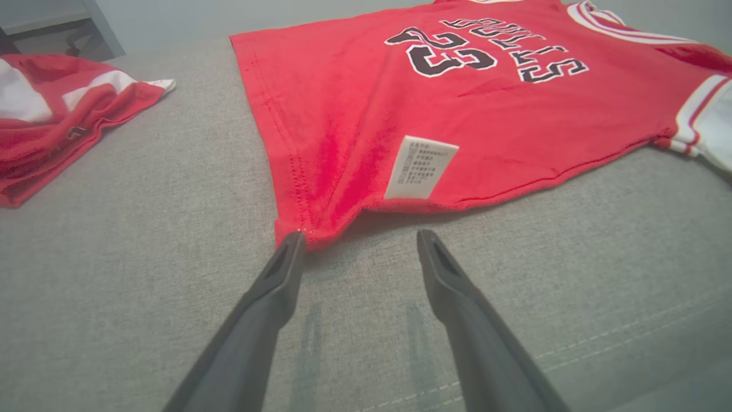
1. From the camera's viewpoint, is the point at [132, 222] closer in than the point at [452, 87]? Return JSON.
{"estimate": true}
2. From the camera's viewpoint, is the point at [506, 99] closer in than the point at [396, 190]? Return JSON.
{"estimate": false}
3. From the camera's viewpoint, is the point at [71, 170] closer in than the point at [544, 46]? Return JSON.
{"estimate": true}
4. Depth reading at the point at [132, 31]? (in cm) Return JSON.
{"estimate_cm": 59.4}
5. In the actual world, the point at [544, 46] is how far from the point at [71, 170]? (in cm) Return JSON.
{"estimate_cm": 40.3}
